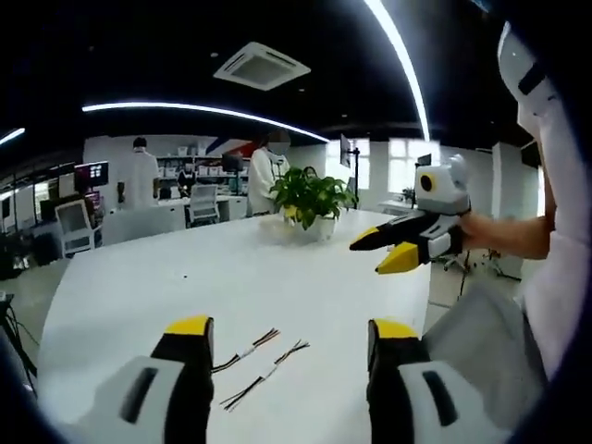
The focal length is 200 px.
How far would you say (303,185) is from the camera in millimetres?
817

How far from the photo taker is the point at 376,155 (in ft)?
17.279

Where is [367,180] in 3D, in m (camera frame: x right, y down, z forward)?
(2.234, -1.494, 5.564)

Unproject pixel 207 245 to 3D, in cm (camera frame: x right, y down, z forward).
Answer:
(-38.6, 7.1, 80.1)

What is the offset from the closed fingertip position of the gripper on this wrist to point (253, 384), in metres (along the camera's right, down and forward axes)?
(-0.056, 0.171, 0.085)

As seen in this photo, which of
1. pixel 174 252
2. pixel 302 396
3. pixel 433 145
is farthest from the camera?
pixel 433 145

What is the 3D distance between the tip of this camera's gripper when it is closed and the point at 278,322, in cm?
27.3

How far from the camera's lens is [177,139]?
4.670 metres

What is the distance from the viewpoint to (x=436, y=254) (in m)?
0.188

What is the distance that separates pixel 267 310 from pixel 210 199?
10.359 ft

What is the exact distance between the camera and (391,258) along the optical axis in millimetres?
199

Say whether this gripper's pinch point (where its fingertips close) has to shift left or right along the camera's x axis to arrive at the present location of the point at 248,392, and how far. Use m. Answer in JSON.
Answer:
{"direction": "left", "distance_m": 0.062}

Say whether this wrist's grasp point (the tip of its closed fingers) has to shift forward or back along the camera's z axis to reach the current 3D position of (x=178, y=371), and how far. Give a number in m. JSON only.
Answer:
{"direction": "back", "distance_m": 0.074}

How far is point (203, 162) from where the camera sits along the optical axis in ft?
17.185

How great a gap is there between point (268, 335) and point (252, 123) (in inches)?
238.03

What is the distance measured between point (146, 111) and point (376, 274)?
5.678 metres

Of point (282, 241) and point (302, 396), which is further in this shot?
point (282, 241)

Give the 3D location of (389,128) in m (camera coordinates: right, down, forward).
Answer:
(2.628, -2.804, 4.395)

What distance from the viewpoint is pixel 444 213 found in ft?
0.658

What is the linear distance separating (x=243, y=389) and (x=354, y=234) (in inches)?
37.55

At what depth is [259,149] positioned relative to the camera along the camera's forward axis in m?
1.722

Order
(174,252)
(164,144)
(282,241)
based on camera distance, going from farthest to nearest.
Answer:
(164,144)
(282,241)
(174,252)

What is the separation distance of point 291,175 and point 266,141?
3.528 ft

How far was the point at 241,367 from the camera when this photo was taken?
0.239 meters

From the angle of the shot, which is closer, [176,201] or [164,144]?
[176,201]

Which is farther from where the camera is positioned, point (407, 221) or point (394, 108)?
point (394, 108)

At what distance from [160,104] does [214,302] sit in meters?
4.527
